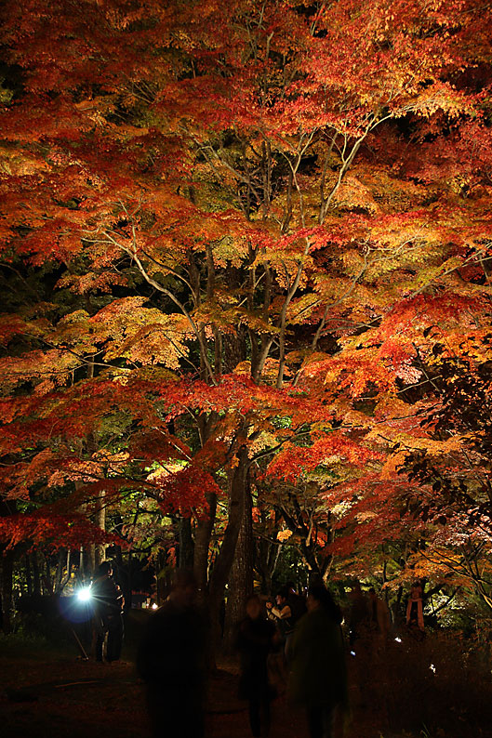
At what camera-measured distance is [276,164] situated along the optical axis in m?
13.0

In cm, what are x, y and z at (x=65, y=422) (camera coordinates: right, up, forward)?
(-335, -99, 973)

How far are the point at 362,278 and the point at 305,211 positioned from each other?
206 centimetres

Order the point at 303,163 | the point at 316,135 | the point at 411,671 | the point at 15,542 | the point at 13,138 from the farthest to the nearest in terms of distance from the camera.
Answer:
the point at 303,163
the point at 316,135
the point at 13,138
the point at 15,542
the point at 411,671

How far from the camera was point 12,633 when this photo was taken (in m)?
12.8

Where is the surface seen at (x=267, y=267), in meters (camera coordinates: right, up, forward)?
(0.48, 2.27, 11.71)

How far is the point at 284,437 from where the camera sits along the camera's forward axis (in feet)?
44.4

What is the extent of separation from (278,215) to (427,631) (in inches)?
354

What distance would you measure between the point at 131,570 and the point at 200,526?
23410mm

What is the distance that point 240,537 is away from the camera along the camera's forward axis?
12.3 m

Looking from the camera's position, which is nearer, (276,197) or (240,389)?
(240,389)

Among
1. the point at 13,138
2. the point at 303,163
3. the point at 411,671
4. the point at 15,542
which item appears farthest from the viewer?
the point at 303,163

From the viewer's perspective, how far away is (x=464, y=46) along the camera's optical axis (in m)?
10.2

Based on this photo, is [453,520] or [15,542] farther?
[453,520]

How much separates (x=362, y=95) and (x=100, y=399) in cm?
713

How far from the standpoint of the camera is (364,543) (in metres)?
13.7

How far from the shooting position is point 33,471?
10.3 metres

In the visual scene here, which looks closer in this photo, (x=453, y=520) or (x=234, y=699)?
(x=234, y=699)

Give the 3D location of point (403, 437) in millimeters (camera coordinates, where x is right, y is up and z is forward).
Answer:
(2906, -1264, 9695)

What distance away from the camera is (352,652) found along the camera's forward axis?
8.48 metres

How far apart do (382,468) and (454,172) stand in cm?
700

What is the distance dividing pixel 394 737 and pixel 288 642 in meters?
2.90

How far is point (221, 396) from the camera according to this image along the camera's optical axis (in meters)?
9.23
